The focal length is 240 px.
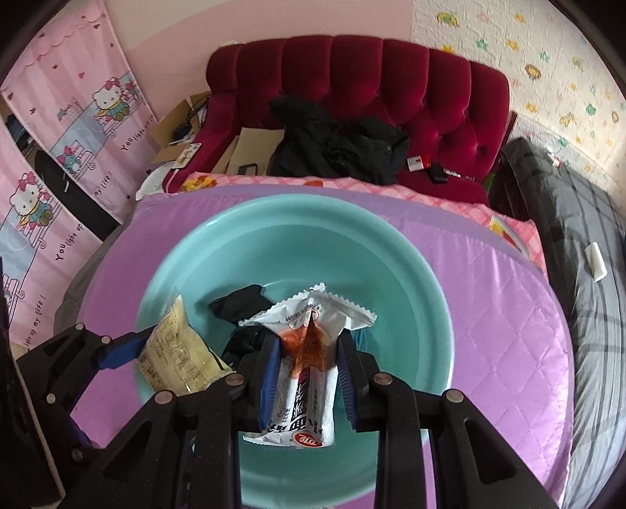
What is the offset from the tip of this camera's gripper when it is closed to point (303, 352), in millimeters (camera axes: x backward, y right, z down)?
(15, -4, 3)

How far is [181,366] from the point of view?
12.6 cm

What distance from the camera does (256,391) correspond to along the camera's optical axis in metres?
0.075

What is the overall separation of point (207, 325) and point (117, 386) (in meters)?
0.199

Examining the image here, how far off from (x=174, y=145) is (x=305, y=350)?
1.161 m

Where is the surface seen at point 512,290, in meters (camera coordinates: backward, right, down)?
(-0.238, 0.274, 0.026)

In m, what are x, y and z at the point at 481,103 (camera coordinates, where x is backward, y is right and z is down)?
(-0.555, 0.647, -0.628)

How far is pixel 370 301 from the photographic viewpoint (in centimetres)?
23.8

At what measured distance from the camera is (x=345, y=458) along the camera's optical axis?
148mm

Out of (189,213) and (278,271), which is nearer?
(278,271)

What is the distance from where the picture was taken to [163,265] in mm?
204

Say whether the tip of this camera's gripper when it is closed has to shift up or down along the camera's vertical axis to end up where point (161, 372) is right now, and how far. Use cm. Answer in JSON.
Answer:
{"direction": "down", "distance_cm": 2.8}

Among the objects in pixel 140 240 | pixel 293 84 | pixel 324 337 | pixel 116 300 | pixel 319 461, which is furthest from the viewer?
pixel 293 84

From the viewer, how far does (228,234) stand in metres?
0.231

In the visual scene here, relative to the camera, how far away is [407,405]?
6.4 centimetres

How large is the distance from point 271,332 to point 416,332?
12.8 cm

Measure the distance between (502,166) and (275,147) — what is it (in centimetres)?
109.6

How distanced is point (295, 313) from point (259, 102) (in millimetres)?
975

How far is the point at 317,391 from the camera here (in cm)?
10.7

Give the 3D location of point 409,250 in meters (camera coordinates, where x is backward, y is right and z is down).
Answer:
(-0.186, 0.082, -0.018)

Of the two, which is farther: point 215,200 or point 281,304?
point 215,200

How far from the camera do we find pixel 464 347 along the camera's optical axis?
0.739ft

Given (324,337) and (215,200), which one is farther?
(215,200)

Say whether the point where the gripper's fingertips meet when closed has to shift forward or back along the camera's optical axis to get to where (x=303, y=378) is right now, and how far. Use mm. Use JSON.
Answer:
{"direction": "back", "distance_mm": 18}

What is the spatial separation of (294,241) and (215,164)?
740 mm

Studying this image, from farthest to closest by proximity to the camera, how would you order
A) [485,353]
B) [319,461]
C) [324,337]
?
[485,353], [319,461], [324,337]

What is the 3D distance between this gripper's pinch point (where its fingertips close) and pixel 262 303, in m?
0.120
